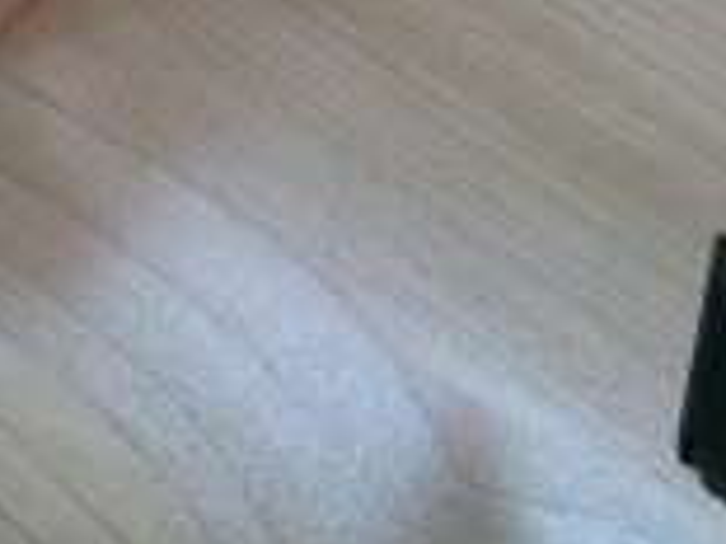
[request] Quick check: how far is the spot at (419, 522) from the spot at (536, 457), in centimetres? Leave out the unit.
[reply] 1.8
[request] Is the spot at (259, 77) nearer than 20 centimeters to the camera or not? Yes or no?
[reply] Yes.
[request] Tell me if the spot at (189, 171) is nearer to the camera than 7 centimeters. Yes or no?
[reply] No.
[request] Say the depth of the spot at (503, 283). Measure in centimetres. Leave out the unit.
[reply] 14.7
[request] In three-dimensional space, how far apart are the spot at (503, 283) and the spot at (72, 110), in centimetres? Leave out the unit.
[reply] 6.5
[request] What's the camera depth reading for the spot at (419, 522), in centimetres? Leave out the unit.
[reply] 13.5
